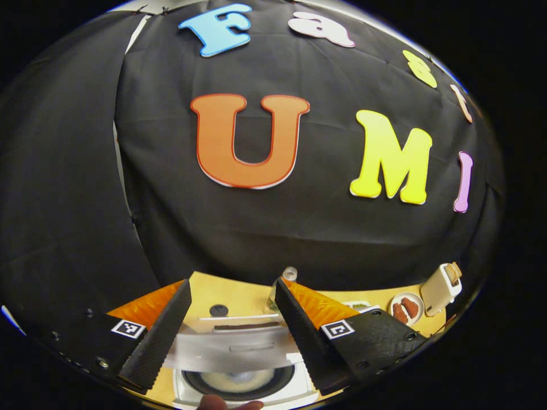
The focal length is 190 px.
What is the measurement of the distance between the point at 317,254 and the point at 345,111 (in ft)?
1.551

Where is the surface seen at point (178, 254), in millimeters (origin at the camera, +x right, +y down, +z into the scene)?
(-319, 197, 539)

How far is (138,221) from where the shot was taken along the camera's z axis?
0.484 m

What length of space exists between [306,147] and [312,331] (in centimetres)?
44.3

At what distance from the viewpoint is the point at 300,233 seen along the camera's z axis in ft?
1.652

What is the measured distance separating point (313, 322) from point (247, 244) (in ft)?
1.429

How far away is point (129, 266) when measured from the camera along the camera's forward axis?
436 millimetres

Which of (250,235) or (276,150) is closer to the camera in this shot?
(276,150)

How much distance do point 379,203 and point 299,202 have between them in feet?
0.841

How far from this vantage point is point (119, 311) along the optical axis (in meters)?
0.060

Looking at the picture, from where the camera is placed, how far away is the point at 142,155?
400 mm

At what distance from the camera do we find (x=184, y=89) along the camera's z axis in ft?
1.210

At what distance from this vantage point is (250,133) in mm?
425

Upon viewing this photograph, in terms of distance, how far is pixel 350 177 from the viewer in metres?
0.463

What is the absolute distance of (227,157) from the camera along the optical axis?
0.440m

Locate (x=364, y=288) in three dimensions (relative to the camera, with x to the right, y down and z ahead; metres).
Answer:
(0.392, 0.376, 0.603)

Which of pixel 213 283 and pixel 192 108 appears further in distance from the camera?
pixel 213 283

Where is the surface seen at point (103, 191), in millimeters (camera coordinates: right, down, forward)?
(-467, -49, 340)

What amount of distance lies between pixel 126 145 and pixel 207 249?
444 mm

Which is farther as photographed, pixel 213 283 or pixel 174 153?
pixel 213 283

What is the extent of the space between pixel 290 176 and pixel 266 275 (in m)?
0.356
